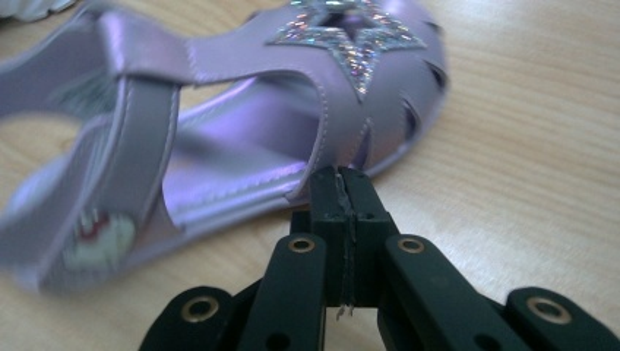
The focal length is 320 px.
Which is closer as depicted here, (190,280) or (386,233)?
(386,233)

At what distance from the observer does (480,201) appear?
125mm

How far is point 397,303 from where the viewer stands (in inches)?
2.67

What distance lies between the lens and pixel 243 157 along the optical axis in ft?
0.433

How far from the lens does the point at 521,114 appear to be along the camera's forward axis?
0.140m

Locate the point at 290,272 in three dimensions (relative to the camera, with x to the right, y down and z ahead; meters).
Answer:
(-0.004, 0.019, 0.062)

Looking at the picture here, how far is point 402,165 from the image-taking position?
13.2cm

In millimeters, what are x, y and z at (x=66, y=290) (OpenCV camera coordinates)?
(-90, 43, 117)

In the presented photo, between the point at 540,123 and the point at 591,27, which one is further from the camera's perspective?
the point at 591,27

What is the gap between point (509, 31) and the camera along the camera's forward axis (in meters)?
0.161

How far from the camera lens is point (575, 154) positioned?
0.131 meters

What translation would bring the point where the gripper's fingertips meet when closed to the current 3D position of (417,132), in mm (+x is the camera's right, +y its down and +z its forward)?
(35, -24, 15)

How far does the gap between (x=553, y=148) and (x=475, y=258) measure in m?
0.061

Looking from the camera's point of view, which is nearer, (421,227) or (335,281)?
(335,281)

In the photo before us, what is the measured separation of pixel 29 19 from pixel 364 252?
0.725 ft

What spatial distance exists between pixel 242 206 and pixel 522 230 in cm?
10.7

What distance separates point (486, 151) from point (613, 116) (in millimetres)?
60

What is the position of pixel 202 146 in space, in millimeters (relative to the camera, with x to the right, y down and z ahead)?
(-46, -12, 136)

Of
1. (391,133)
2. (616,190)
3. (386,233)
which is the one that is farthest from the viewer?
(616,190)

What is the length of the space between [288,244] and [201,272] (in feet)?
0.204

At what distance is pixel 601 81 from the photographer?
146mm

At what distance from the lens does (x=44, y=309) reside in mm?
115

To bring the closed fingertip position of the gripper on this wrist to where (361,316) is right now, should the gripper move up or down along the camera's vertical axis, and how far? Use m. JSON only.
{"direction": "down", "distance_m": 0.041}

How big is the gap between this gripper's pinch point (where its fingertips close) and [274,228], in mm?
28

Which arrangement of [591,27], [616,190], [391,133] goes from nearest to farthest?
[391,133], [616,190], [591,27]

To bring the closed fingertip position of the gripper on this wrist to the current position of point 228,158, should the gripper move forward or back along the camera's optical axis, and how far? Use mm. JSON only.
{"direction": "forward", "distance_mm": 20}
